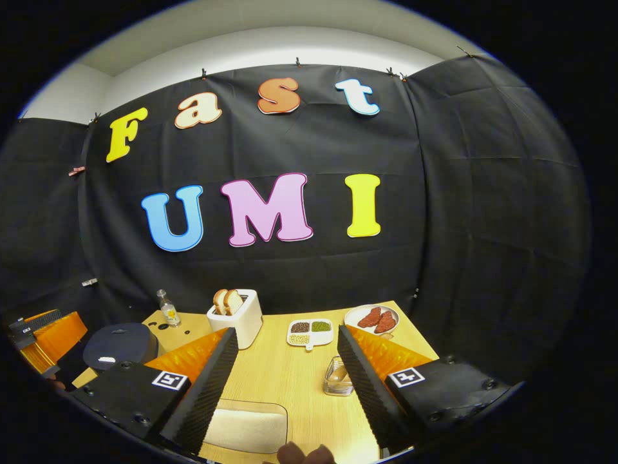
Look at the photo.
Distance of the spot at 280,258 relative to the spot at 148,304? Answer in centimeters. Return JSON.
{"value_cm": 78.6}
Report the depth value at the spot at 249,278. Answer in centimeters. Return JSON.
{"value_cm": 86.9}
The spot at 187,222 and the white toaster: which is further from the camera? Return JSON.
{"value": "spot at 187,222"}
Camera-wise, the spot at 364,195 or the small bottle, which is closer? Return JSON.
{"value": "small bottle"}
